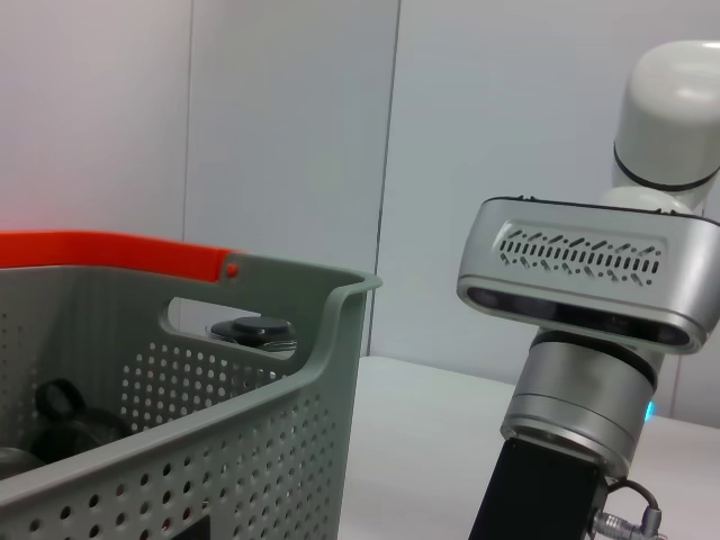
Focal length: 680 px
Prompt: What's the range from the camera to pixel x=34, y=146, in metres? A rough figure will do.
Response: Approximately 0.46 m.

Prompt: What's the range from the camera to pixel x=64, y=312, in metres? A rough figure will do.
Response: Approximately 0.48 m.

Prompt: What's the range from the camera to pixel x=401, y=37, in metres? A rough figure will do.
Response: Approximately 0.88 m.

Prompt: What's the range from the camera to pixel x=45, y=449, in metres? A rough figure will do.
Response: Approximately 0.45 m.

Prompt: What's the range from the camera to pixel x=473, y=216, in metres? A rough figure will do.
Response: Approximately 0.87 m.

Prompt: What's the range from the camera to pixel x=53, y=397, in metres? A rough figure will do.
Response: Approximately 0.47 m.

